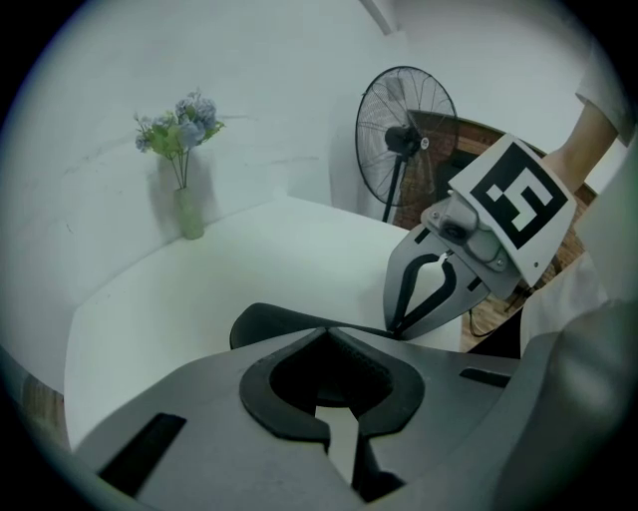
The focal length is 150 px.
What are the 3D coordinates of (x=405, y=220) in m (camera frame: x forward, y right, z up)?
(1.495, 0.894, 0.368)

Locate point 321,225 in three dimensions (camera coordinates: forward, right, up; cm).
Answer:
(37.9, -0.3, 7.4)

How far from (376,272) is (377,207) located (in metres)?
1.28

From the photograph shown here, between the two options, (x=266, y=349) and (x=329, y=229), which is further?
(x=329, y=229)

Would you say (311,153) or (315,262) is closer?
(315,262)

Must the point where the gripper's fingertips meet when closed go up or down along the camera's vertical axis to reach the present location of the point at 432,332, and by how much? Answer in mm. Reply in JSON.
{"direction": "down", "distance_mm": 48}

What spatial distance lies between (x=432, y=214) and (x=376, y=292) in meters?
0.14

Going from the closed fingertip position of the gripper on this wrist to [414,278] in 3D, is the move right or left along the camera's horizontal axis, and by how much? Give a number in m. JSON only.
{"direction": "right", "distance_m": 0.089}

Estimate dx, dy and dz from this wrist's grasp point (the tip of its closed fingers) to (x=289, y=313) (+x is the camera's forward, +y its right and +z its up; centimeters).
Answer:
(2.1, -3.8, -0.1)

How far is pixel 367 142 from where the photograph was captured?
597mm

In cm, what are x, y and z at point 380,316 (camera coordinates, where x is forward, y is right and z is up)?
(18.1, 7.5, -8.2)

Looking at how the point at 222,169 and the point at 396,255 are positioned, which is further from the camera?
the point at 222,169

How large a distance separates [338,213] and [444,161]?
127.2 cm

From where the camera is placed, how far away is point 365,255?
0.29 m

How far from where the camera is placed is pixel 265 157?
43.8cm

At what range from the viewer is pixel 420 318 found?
11.8cm

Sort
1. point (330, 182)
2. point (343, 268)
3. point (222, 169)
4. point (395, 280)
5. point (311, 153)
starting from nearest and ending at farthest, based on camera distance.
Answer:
1. point (395, 280)
2. point (343, 268)
3. point (222, 169)
4. point (311, 153)
5. point (330, 182)

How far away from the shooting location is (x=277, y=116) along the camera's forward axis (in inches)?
15.54

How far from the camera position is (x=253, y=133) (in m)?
0.37

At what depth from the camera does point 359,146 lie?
1.843ft

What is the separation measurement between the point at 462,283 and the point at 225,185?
539 millimetres

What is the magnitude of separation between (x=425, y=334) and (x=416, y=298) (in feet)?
0.20

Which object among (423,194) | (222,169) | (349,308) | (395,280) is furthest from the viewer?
(423,194)

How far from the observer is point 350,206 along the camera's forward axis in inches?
41.45

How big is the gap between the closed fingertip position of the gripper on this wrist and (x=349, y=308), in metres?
0.09

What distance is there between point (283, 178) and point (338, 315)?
0.54 metres

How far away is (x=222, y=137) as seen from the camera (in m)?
0.31
